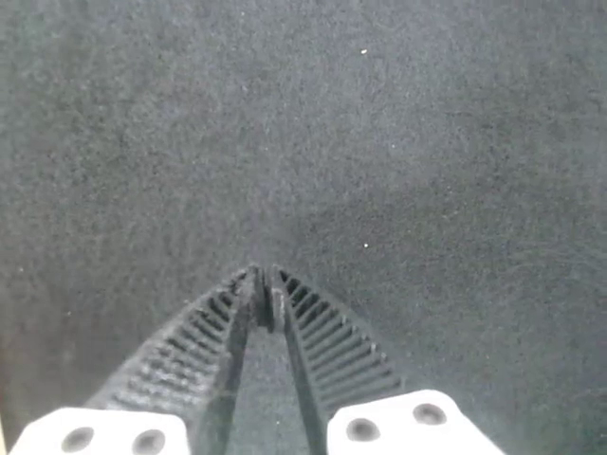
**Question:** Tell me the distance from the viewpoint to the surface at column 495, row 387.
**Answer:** 0.141 m

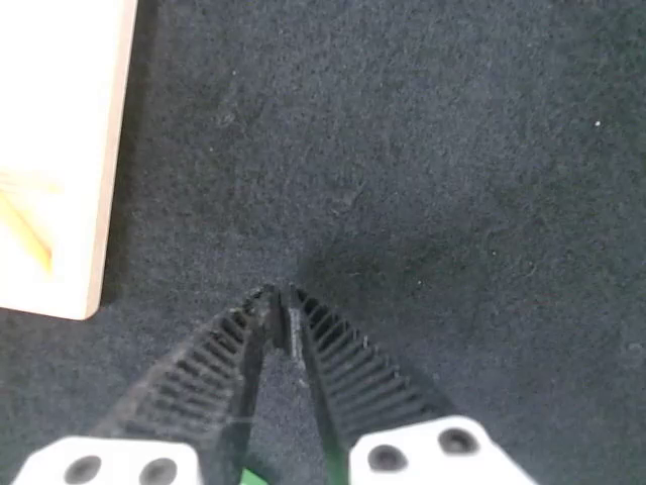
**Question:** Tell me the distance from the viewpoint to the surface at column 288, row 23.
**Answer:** 0.124 m

